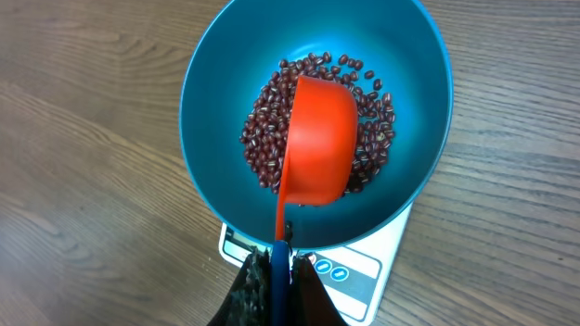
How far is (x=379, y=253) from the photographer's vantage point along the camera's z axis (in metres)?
0.229

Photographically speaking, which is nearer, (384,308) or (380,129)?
(380,129)

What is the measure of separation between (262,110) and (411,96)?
110mm

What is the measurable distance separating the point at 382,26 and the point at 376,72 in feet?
0.116

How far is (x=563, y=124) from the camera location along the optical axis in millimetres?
205

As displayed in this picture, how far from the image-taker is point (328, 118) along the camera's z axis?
0.142 m

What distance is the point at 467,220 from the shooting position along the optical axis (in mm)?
225

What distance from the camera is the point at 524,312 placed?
210mm

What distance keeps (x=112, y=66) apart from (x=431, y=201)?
1.333ft

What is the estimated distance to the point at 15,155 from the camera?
469 mm

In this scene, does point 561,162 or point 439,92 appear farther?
point 561,162

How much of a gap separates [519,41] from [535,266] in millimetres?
161

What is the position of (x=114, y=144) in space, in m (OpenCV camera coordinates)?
(-0.224, -0.024, 0.380)

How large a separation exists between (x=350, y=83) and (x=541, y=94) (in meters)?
0.134

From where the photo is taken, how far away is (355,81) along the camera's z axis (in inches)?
8.66

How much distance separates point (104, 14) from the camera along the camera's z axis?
400mm

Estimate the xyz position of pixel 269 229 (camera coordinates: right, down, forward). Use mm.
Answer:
(-13, 43, 194)

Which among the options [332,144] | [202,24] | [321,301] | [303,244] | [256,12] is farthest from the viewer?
[202,24]

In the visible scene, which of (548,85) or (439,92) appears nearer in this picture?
(439,92)

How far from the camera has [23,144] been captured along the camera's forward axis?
1.514 feet

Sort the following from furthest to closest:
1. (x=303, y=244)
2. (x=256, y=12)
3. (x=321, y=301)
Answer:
(x=256, y=12)
(x=303, y=244)
(x=321, y=301)

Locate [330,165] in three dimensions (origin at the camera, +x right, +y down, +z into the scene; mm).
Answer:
(19, 1, 143)

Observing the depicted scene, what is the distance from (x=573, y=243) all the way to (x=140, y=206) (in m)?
0.399
